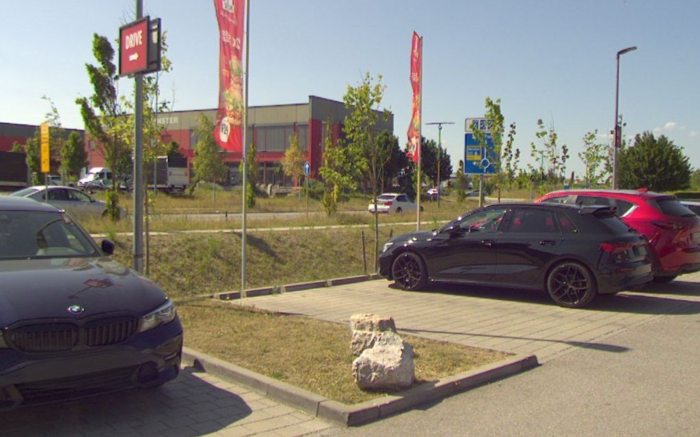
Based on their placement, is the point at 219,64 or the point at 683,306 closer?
the point at 683,306

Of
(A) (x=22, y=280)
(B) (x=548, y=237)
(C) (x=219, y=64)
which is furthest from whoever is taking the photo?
(C) (x=219, y=64)

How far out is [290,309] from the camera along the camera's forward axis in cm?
908

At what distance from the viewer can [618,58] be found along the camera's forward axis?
21366 mm

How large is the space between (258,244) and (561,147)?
15639mm

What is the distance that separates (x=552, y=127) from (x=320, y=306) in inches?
907

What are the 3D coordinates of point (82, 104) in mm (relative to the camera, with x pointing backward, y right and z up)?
(-21971, -8855, 3640)

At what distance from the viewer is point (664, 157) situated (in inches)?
2193

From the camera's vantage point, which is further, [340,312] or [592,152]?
[592,152]

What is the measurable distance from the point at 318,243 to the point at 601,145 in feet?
59.8

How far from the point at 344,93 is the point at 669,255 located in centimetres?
982

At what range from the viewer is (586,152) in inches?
1350

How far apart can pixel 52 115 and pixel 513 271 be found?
125 ft

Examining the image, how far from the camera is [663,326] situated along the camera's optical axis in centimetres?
813

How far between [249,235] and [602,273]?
12861mm

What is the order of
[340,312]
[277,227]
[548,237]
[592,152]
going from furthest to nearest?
[592,152]
[277,227]
[548,237]
[340,312]

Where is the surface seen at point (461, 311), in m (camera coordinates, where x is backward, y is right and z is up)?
(-8.98, 1.45, -1.17)

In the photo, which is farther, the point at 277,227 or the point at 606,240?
the point at 277,227

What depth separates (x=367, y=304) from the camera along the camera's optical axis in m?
9.51

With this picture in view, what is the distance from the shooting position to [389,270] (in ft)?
37.4

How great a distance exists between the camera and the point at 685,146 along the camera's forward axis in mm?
66010

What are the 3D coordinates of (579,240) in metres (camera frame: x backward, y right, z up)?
(-9.52, 3.15, -0.29)

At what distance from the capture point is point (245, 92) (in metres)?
16.9
